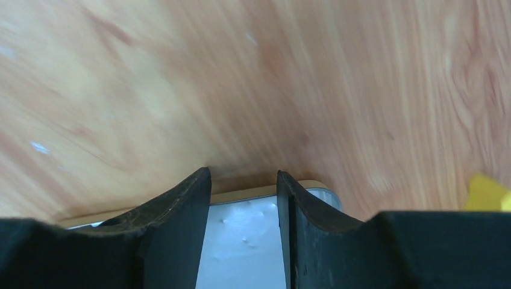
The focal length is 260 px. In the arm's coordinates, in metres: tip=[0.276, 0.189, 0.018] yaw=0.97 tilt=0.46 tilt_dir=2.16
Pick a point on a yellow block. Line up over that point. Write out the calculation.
Yellow block: at (489, 194)
Where the gripper would land: (241, 171)
Error right in the picture ≈ 0.176 m
Error up in the picture ≈ -0.034 m
Picture right, in the arm's axes = (cos(yaw), sin(yaw)) = (cos(0.97), sin(0.97)) = (0.565, 0.825)
Picture up, in the arm's axes = (-sin(yaw), cos(yaw)) = (-0.825, 0.565)
Move = error right · picture right + error up · picture up = 0.176 · (0.565, 0.825) + (-0.034) · (-0.825, 0.565) = (0.127, 0.126) m
New position = tip + move = (0.276, 0.189) + (0.127, 0.126) = (0.403, 0.315) m
Distance to move = √(0.127² + 0.126²) = 0.179 m
Lined up before the move (within 0.02 m)? 0.179 ≥ 0.02, so no
